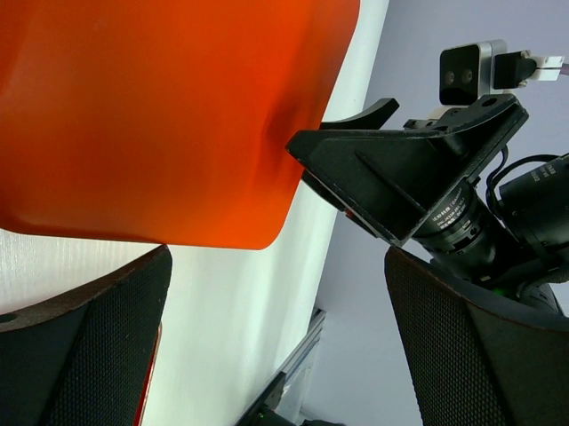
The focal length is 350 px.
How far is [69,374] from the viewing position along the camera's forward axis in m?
0.08

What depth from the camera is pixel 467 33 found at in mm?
567

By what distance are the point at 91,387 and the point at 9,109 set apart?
0.230ft

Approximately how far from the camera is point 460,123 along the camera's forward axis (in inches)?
7.16

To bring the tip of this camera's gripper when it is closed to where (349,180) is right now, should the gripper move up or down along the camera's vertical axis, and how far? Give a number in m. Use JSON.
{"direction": "up", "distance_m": 0.036}

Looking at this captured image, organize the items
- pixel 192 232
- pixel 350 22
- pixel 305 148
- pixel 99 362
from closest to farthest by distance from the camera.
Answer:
1. pixel 99 362
2. pixel 192 232
3. pixel 305 148
4. pixel 350 22

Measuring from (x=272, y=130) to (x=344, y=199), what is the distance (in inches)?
2.06

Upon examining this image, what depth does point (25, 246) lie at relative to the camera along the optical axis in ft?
0.51

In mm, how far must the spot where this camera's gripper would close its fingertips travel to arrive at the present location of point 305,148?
60

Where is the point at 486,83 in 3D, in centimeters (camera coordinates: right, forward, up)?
(13.9, 23.9, 9.1)

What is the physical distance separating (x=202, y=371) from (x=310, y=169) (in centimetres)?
25.8

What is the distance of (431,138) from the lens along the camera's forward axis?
184 mm

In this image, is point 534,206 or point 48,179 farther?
point 534,206

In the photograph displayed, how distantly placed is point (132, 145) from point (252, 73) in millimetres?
66

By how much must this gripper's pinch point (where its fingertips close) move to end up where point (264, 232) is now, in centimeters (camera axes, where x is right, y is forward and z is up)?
(-0.9, 6.0, 0.8)

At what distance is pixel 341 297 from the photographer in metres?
0.76

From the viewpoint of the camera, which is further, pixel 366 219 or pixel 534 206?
pixel 534 206

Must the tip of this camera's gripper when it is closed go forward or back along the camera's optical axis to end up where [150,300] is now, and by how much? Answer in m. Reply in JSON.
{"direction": "back", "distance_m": 0.024}

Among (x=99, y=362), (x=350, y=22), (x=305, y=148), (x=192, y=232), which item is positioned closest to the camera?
(x=99, y=362)

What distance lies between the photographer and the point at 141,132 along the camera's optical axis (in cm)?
11.2

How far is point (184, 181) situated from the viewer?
136 mm

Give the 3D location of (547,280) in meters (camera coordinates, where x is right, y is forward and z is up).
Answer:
(0.185, 0.244, -0.047)

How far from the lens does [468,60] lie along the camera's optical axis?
242 millimetres

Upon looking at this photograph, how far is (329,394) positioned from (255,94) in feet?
2.68

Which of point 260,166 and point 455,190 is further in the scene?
point 455,190

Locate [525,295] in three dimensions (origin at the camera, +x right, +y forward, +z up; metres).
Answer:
(0.175, 0.251, -0.058)

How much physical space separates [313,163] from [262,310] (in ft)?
1.00
